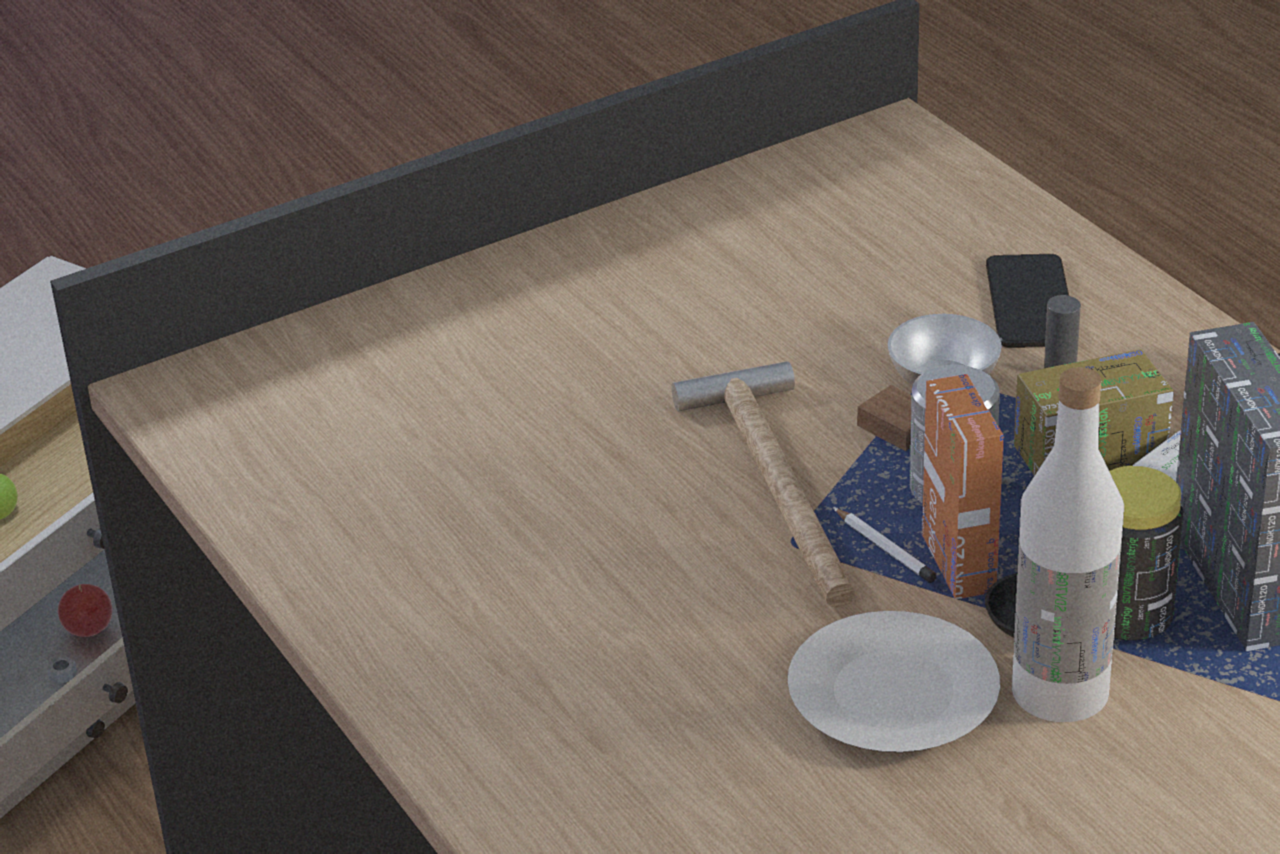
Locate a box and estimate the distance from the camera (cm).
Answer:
(961,485), 216.7 cm

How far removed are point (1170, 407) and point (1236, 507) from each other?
21.7 cm

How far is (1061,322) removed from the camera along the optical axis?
2.440 m

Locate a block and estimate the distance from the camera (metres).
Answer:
[888, 416], 2.410 metres

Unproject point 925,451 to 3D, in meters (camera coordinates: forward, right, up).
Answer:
(2.252, 0.238, -0.020)

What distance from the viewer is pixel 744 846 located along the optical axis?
2017 millimetres

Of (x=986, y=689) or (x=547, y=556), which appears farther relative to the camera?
(x=547, y=556)

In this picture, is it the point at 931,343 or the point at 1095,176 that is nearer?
the point at 931,343

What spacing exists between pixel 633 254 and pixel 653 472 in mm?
362

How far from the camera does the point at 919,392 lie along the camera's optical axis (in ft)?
7.510

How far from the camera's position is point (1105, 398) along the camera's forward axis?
2324 mm

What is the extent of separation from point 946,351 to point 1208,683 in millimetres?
490

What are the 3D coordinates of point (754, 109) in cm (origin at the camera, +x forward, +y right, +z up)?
(281.4, 11.9, 33.1)

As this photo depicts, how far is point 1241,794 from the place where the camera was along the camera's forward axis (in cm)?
203.9

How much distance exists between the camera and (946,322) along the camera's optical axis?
8.238ft

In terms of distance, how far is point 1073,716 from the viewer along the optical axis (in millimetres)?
2109

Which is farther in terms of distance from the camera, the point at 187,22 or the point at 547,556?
the point at 187,22

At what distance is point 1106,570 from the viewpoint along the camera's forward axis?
2033 mm

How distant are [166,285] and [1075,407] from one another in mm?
960
